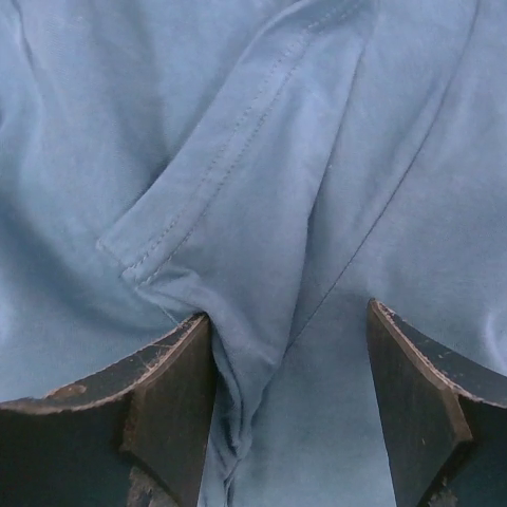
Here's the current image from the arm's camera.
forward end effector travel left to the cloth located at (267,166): 0.031 meters
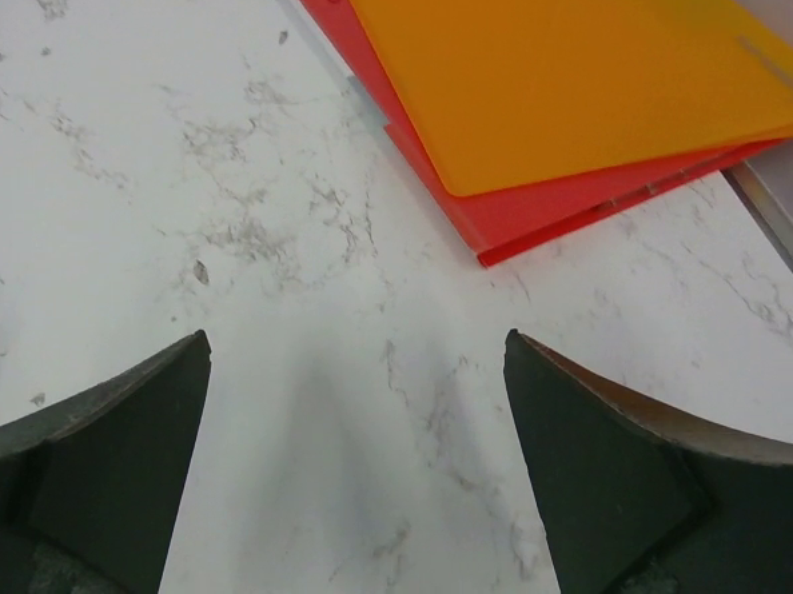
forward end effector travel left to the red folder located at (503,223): 0.087 meters
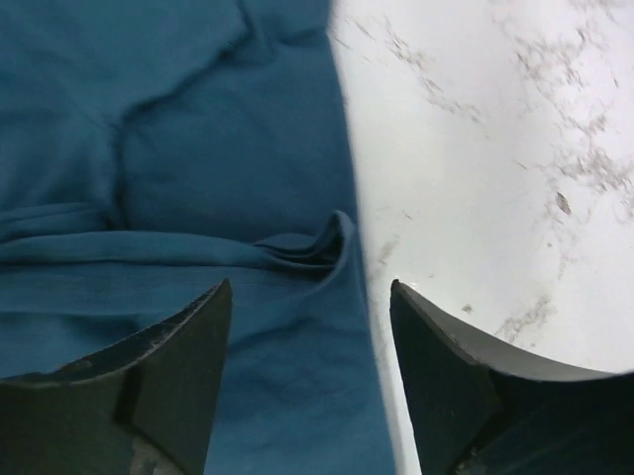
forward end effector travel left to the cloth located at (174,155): 0.100 meters
